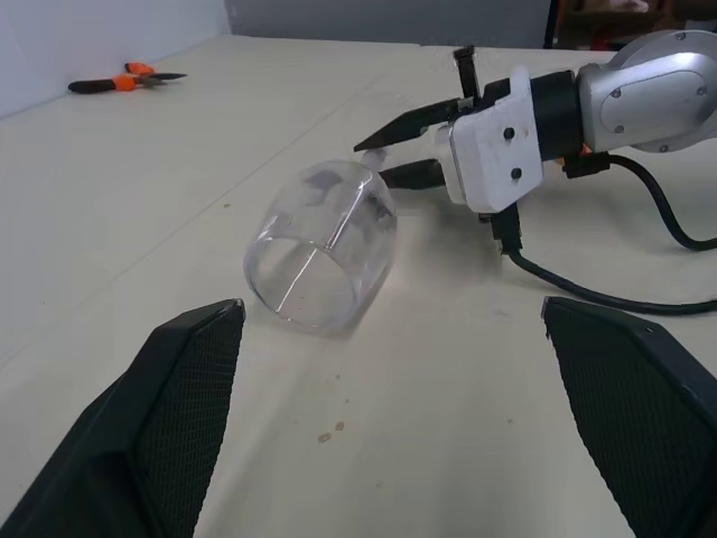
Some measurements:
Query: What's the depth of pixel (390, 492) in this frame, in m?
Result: About 0.167 m.
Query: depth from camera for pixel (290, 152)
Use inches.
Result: About 16.0 in.
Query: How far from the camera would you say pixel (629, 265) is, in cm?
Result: About 24.9 cm.
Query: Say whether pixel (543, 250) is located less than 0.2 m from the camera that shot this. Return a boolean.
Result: False
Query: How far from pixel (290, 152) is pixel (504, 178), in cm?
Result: About 23.6 cm.
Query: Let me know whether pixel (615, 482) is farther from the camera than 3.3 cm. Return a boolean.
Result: True
